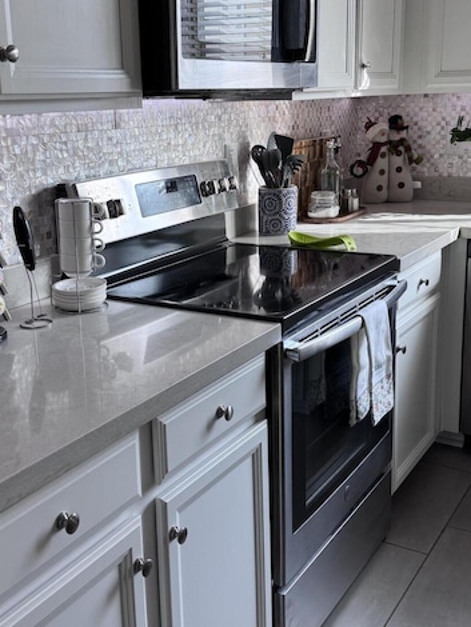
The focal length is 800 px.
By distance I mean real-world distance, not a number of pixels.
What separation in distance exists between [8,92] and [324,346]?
0.88 m

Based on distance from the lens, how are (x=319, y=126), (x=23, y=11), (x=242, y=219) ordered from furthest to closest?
(x=319, y=126), (x=242, y=219), (x=23, y=11)

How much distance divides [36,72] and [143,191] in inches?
28.4

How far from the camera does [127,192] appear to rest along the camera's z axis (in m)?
2.11

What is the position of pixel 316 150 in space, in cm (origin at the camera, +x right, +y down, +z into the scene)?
(33, -66, 317)

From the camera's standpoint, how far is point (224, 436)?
1604 millimetres

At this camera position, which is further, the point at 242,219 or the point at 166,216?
the point at 242,219

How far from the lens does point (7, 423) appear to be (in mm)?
1240

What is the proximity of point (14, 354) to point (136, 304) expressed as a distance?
394 millimetres

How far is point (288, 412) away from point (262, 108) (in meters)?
1.39

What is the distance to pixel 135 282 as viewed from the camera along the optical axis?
2102 mm

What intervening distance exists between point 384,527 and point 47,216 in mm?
1396

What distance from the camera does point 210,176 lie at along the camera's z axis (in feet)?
8.11

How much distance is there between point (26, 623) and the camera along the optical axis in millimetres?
1151

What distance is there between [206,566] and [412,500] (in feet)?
4.44

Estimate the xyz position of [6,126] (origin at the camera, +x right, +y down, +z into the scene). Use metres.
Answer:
(-0.52, -0.43, 1.79)

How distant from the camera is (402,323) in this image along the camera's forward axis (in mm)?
2541

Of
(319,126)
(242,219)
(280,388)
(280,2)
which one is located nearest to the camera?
(280,388)

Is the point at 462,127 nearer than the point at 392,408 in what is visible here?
No

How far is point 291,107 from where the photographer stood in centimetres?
301

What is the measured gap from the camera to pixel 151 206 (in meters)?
2.20

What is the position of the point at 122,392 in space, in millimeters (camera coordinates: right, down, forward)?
(-191, 133, 1346)

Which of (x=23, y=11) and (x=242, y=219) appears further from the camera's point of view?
(x=242, y=219)
